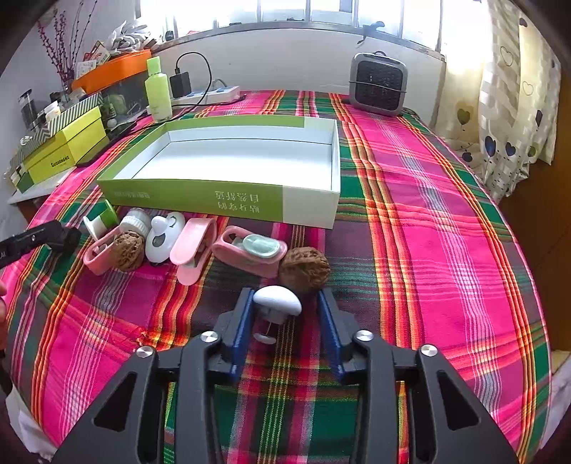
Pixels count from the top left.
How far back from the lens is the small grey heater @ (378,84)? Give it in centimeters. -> 32.7 cm
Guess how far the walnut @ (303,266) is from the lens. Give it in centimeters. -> 11.9 cm
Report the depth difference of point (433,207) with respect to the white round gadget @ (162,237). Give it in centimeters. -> 4.8 cm
